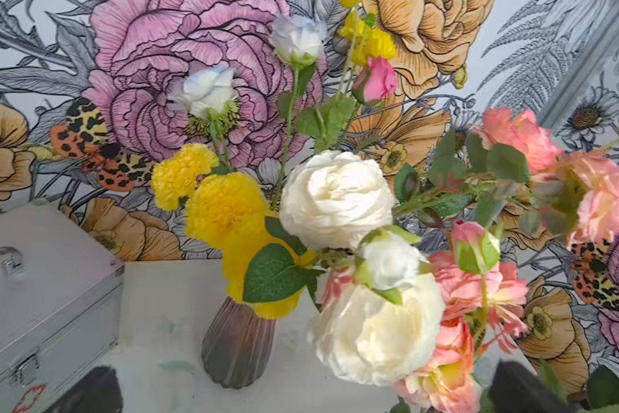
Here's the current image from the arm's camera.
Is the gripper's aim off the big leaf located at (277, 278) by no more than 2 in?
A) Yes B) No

B

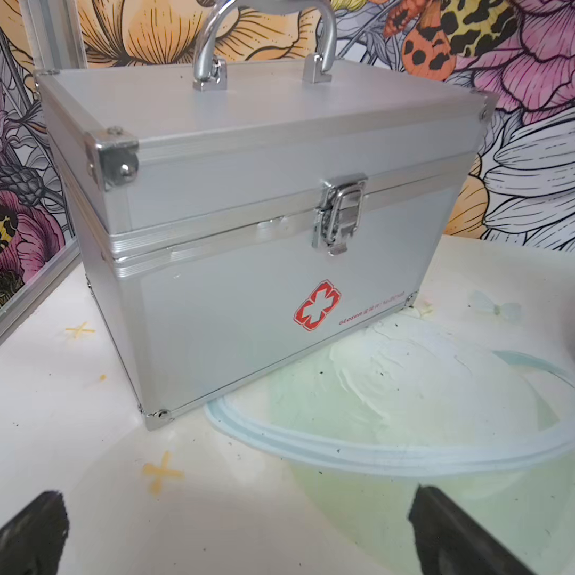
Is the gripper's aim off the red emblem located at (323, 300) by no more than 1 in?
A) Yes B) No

B

